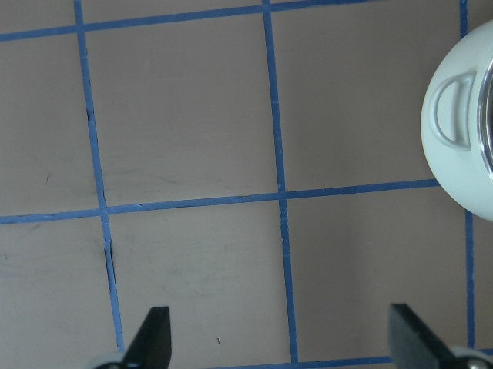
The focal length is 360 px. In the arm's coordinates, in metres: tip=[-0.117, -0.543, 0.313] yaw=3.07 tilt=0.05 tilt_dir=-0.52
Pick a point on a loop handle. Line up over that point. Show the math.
Loop handle: at (451, 112)
Spot straight below the gripper: (268, 209)
Offset right in the image ≈ 0.177 m
Offset up in the image ≈ 0.112 m
Image right, in the arm's axes = (cos(yaw), sin(yaw)) = (cos(3.07), sin(3.07)) = (-0.997, 0.072)
Image up, in the arm's axes = (-sin(yaw), cos(yaw)) = (-0.072, -0.997)
Move = offset right × image right + offset up × image up = 0.177 × (-0.997, 0.072) + 0.112 × (-0.072, -0.997) = (-0.185, -0.099) m
Goal = tip + move = (-0.117, -0.543) + (-0.185, -0.099) = (-0.302, -0.642) m
Length of the move = √((-0.185)² + (-0.099)²) = 0.210 m
Lined up to begin with (within 0.02 m)? 0.210 ≥ 0.02, so no
